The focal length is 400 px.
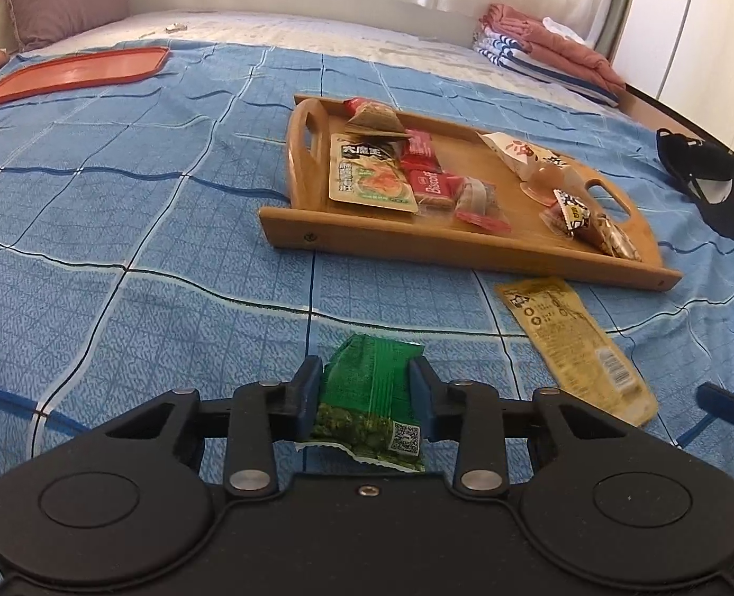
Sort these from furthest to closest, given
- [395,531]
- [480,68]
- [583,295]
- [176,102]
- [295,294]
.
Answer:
[480,68] → [176,102] → [583,295] → [295,294] → [395,531]

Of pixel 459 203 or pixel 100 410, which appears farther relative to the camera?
pixel 459 203

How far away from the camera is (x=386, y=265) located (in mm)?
250

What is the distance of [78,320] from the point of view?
16.2 centimetres

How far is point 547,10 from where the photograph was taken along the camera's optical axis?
4.339ft

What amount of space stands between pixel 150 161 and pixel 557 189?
1.267ft

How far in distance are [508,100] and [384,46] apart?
47.1 centimetres

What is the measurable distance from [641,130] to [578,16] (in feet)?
3.374

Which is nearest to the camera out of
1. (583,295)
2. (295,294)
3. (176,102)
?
(295,294)

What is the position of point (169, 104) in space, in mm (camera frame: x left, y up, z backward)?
(232, 221, -378)

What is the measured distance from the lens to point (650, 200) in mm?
495

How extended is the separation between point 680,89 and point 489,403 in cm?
158.9

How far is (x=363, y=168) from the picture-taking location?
0.315 metres

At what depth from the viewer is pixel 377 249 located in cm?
24.7

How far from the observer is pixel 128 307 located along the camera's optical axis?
6.97 inches

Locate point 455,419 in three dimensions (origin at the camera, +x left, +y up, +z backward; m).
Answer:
(-0.023, -0.031, -0.097)

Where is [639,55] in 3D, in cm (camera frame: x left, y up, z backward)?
(-112.9, 97.2, -110.4)

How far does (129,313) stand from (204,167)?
15.8cm

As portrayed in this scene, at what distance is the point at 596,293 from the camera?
281mm

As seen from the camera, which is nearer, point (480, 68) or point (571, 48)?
point (480, 68)

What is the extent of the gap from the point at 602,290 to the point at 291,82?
1.601ft

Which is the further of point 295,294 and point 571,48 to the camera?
point 571,48

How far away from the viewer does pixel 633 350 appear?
0.757 feet
